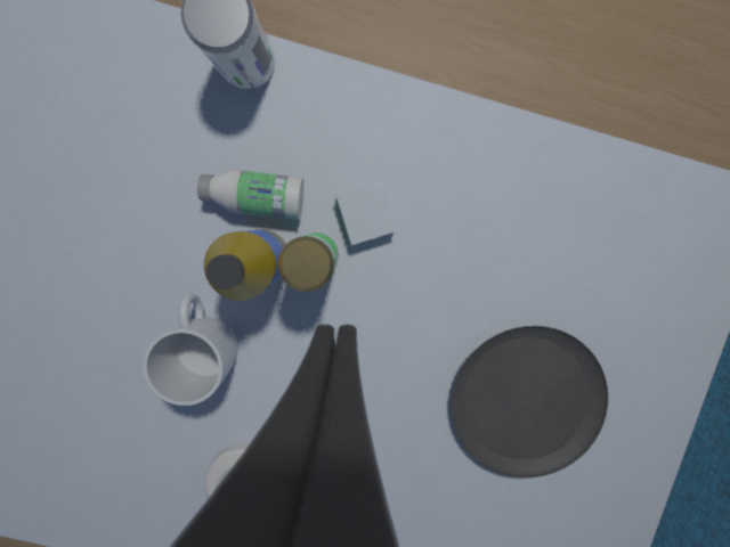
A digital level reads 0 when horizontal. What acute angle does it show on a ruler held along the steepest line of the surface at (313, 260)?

0°.

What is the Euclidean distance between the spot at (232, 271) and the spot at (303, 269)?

2.7 inches.

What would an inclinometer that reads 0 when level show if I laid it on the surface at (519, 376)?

0°.

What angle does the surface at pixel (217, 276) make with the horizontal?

0°.

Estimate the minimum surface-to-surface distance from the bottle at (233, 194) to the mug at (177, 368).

4.0 inches.

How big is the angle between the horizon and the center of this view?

83°.

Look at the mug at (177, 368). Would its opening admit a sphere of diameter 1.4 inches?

Yes.

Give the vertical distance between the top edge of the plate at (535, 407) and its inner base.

0.5 inches.

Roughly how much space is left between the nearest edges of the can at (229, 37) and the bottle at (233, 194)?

3.7 inches.

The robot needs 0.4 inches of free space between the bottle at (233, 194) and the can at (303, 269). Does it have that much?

Yes.

